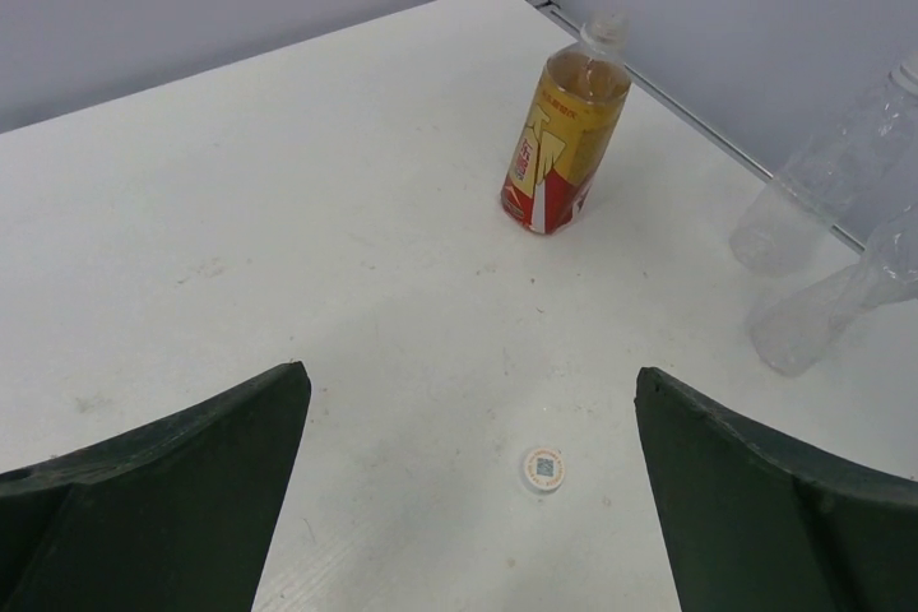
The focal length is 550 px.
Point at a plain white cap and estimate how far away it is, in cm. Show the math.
Pixel: (602, 32)
Edge pixels: (582, 28), (626, 33)
Size in pixels = sqrt((626 - 582)^2 + (33 - 28)^2) = 44 px
True size ≈ 3.0 cm
Depth = focal length * true size / size in pixels = 550 * 3.0 / 44 = 37.5 cm
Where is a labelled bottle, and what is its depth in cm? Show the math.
Pixel: (584, 83)
Edge pixels: (530, 106), (610, 135)
Size in pixels = sqrt((610 - 530)^2 + (135 - 106)^2) = 85 px
True size ≈ 6.3 cm
Depth = focal length * true size / size in pixels = 550 * 6.3 / 85 = 40.8 cm
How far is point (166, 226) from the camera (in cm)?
42.4
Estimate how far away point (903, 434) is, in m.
0.456
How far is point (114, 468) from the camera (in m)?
0.077
